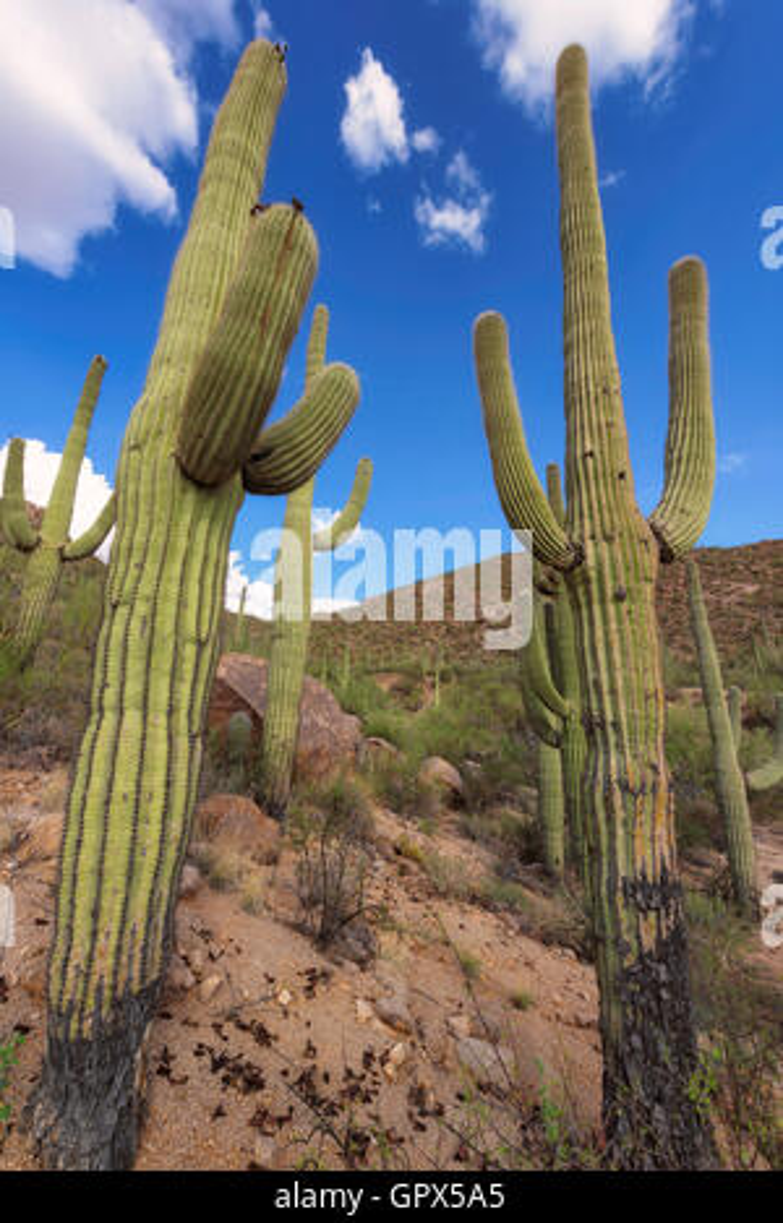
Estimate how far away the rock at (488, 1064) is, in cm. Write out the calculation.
Edge pixels: (456, 1049), (512, 1075)
Actual span ≈ 29.7 cm
Apparent span = sqrt((512 - 456)^2 + (1075 - 1049)^2) = 62 px
Focal length ≈ 580 px
Distance from the camera = focal length * actual span / apparent span = 580 * 29.7 / 62 = 277.8 cm
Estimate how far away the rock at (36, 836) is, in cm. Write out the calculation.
Edge pixels: (51, 813), (28, 863)
Actual span ≈ 32.9 cm
Apparent span = sqrt((51 - 28)^2 + (863 - 813)^2) = 55 px
Distance from the camera = focal length * actual span / apparent span = 580 * 32.9 / 55 = 346.9 cm
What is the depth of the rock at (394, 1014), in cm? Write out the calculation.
Edge pixels: (396, 994), (396, 1032)
Actual span ≈ 19.2 cm
Apparent span = 1032 - 994 = 38 px
Distance from the camera = focal length * actual span / apparent span = 580 * 19.2 / 38 = 293.1 cm
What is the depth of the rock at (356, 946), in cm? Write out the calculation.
Edge pixels: (338, 933), (377, 954)
Actual span ≈ 26.6 cm
Apparent span = sqrt((377 - 338)^2 + (954 - 933)^2) = 44 px
Distance from the camera = focal length * actual span / apparent span = 580 * 26.6 / 44 = 350.6 cm
